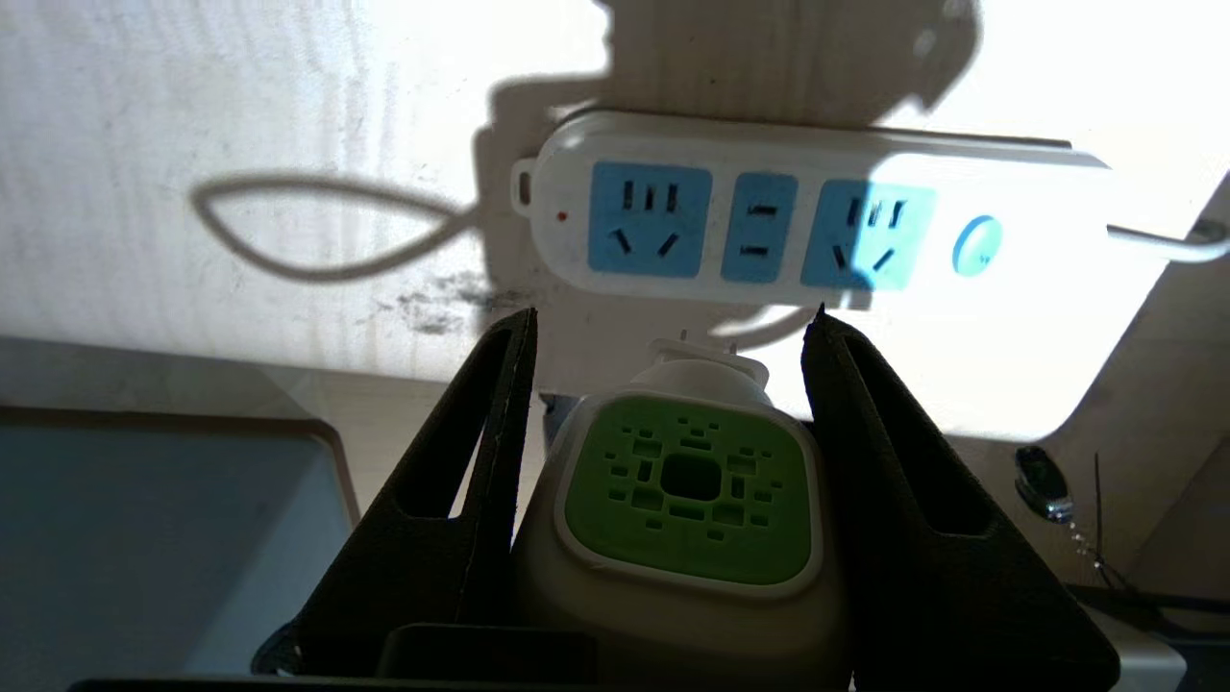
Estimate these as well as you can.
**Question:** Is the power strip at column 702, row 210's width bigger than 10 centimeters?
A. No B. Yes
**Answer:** A

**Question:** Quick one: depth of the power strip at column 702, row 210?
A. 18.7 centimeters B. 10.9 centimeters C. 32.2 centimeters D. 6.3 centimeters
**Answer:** A

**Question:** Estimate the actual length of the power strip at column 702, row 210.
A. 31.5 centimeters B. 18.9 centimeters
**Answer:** B

